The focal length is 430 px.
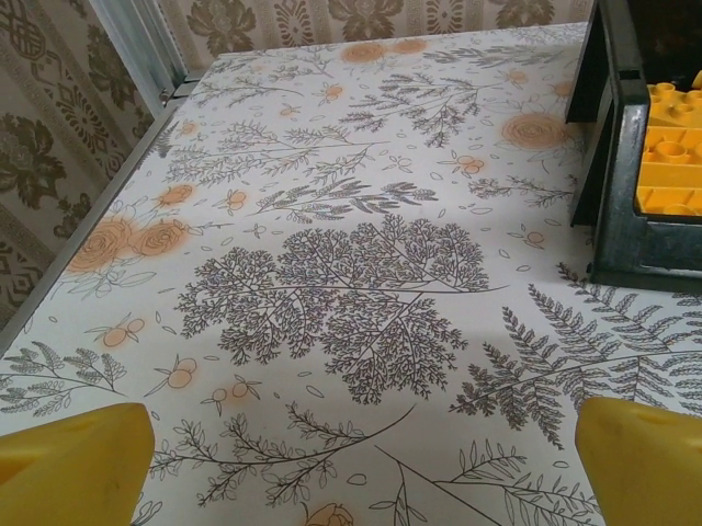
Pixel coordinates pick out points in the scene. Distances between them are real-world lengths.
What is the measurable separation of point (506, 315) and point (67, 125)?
369 mm

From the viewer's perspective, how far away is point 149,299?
225mm

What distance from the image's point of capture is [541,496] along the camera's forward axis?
0.469ft

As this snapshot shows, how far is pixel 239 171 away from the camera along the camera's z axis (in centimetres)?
28.8

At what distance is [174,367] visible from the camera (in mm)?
196

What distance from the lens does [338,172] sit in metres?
0.27

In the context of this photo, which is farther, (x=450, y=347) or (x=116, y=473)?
(x=450, y=347)

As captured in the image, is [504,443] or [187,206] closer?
[504,443]

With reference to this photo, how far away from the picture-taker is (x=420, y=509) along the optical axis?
146 mm

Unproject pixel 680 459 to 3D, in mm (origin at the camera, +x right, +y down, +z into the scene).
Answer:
(50, 30, 65)

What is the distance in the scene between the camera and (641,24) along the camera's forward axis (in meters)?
0.24

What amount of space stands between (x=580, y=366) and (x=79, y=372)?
225 millimetres

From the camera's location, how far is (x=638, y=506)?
0.07 m

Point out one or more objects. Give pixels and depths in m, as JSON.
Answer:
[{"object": "black bin", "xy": [614, 164], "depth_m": 0.152}, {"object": "metal post", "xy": [143, 44], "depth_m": 0.410}]

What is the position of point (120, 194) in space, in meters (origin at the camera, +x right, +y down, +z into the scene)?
(-0.161, -0.048, 0.291)

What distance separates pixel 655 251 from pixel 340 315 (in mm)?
129

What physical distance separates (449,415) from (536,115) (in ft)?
0.70

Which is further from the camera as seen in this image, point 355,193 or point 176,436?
point 355,193
